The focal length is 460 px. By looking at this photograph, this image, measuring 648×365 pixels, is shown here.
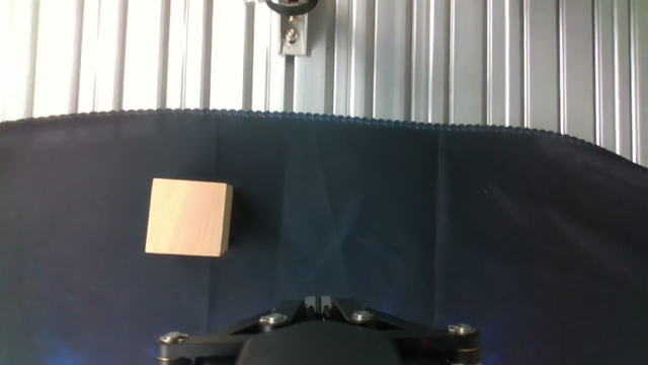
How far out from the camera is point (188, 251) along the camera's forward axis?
0.37m

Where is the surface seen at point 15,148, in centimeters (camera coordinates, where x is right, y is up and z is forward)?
(-27.9, 2.7, 41.2)

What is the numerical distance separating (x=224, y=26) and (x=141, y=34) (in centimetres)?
7.7

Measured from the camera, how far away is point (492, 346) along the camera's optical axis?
0.44m

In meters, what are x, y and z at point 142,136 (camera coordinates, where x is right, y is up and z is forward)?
(-0.170, 0.039, 0.424)

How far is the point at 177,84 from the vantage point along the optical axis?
43.3 cm

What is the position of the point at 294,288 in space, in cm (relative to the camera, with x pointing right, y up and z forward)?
(-3.1, -10.3, 43.1)

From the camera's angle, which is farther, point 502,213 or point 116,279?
point 502,213

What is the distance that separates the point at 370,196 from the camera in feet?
1.45

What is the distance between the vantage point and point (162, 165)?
42.5 centimetres

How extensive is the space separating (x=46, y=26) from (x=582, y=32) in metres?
0.52

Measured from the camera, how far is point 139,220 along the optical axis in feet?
1.38

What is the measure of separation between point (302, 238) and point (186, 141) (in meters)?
0.14

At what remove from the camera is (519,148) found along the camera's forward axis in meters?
0.45

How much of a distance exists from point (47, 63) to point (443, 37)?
378 mm

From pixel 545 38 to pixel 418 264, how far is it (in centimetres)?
26.2

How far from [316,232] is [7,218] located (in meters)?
0.28

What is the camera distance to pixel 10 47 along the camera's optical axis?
0.42 m

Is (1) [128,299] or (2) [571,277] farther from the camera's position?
(2) [571,277]

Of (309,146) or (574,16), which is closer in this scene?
(309,146)

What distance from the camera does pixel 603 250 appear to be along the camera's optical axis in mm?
455
